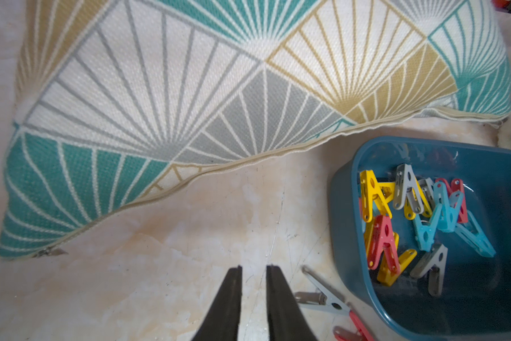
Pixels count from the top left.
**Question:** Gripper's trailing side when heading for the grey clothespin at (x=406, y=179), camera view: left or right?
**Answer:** Left

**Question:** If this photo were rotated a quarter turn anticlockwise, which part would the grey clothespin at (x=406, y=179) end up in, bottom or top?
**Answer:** Top

